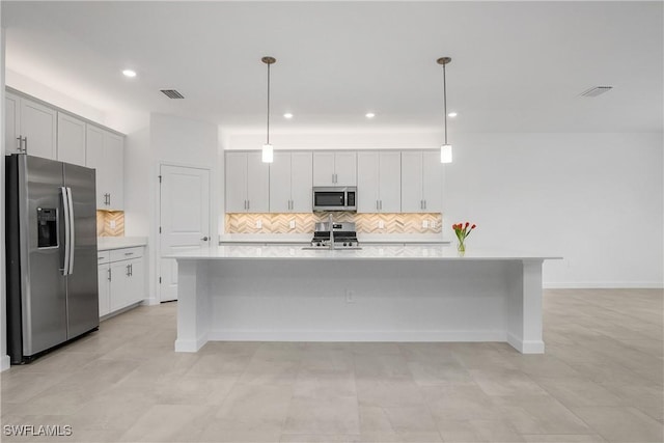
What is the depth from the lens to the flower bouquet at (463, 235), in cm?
326.6
